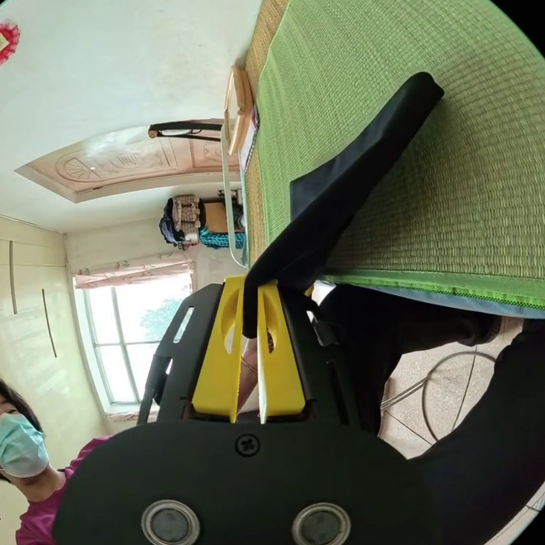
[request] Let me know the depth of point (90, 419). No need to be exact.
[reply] roughly 341cm
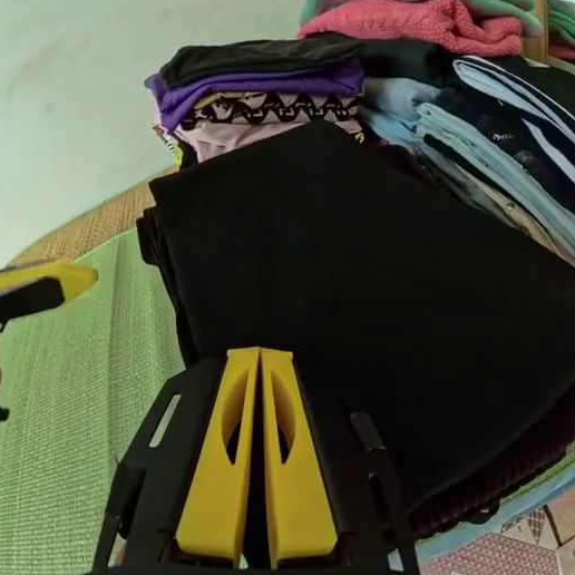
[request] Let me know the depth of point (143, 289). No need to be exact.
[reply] roughly 61cm
